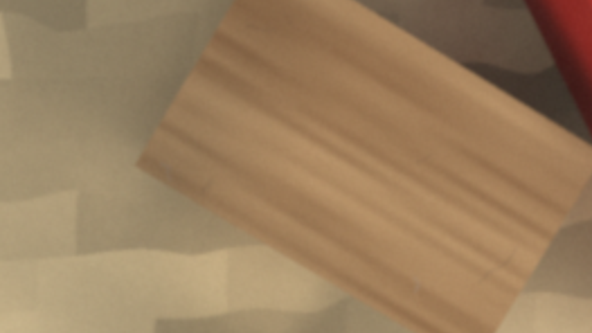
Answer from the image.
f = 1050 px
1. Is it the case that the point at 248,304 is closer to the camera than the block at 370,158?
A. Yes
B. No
B
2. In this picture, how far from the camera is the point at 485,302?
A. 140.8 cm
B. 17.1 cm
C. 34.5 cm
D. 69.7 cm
B
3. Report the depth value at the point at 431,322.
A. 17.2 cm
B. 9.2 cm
A
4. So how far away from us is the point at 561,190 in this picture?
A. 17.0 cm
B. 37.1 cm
A
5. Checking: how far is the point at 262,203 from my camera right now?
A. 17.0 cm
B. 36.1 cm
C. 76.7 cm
A
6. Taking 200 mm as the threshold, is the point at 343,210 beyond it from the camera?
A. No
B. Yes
A
